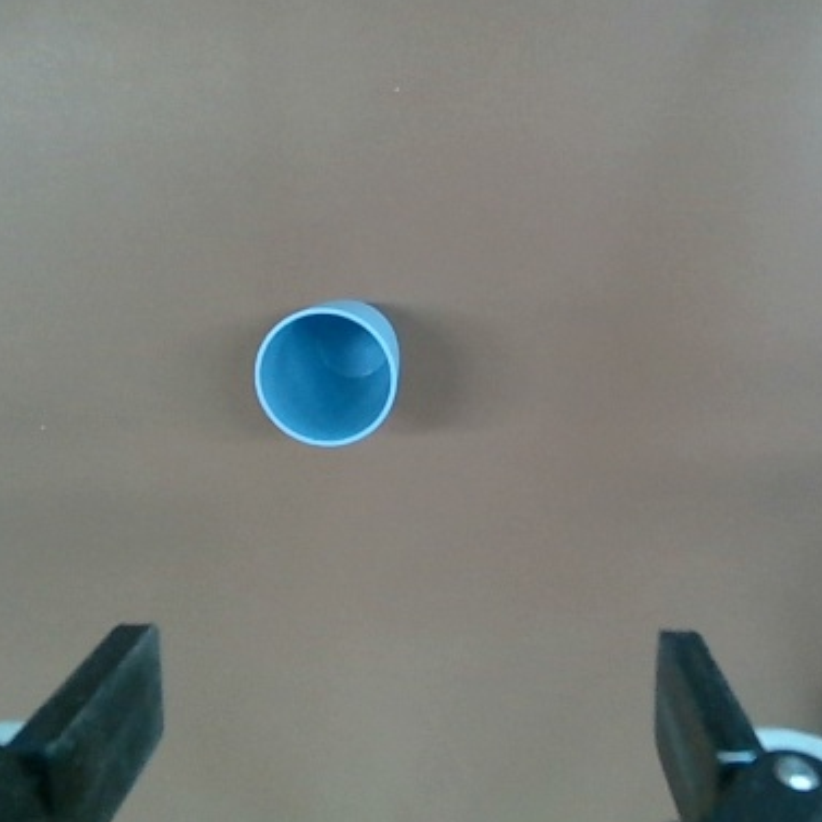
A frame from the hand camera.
> Please say distance from gripper finger tip until the darker blue cup near column 328, row 376. No need to be exact. Don't use digits.
Forty-one centimetres.
